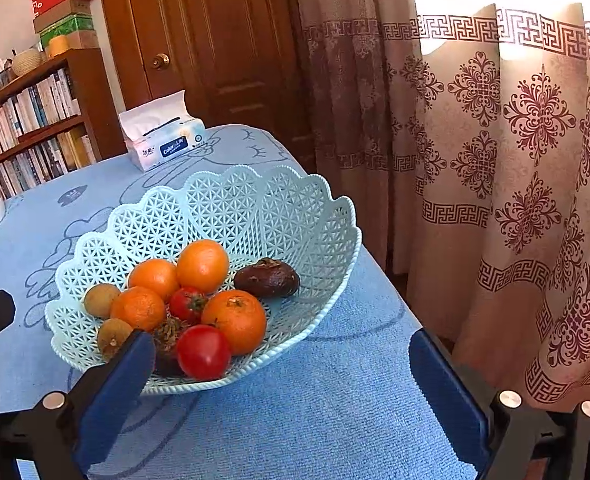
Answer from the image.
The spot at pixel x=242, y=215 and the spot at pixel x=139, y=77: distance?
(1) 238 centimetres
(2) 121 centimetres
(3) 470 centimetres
2
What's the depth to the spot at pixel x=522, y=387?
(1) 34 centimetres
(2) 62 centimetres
1
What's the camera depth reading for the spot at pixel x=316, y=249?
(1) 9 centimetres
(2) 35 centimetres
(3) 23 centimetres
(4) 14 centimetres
3
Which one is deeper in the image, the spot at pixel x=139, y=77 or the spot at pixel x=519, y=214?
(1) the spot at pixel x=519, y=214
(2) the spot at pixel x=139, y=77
2
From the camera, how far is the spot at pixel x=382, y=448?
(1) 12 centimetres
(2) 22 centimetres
1
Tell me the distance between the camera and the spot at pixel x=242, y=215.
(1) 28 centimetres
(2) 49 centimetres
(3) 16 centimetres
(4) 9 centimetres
1
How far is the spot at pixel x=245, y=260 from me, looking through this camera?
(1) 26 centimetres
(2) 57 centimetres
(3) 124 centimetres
1
